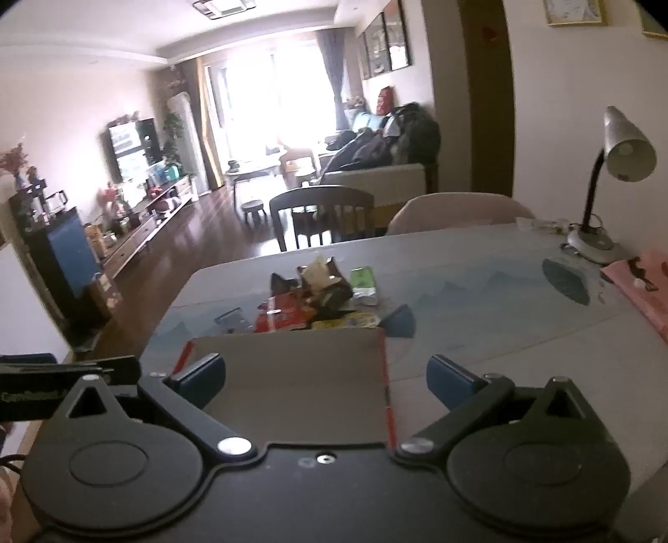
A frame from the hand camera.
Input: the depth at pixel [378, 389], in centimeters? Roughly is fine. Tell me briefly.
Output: That's 43 cm.
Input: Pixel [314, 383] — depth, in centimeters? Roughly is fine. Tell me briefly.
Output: Roughly 45 cm.
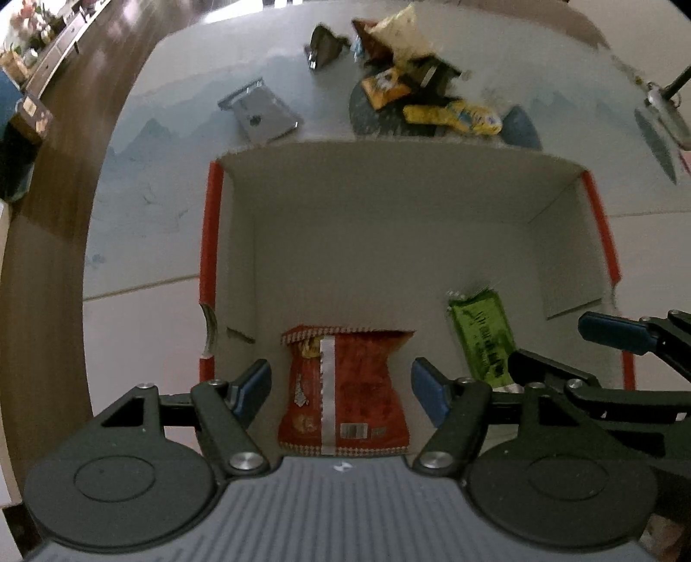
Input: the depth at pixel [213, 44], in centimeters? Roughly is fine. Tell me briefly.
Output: That's 36 cm.
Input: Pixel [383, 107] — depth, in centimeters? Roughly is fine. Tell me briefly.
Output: Roughly 32 cm.
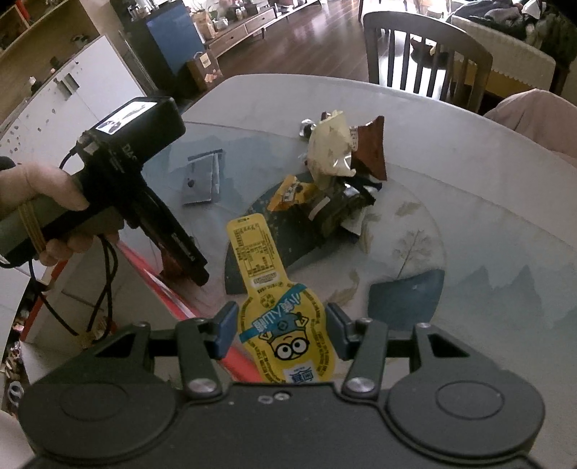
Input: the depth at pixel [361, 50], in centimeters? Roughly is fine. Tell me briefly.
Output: That's 188 cm.
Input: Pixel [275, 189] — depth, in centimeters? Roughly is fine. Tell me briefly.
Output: Roughly 34 cm.
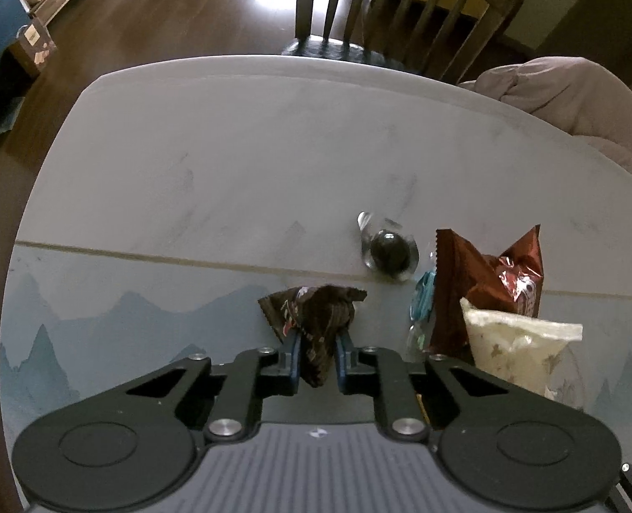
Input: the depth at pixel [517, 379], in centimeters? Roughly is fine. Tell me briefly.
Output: That's 13 cm.
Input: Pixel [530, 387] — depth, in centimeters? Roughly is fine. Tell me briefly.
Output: Roughly 13 cm.
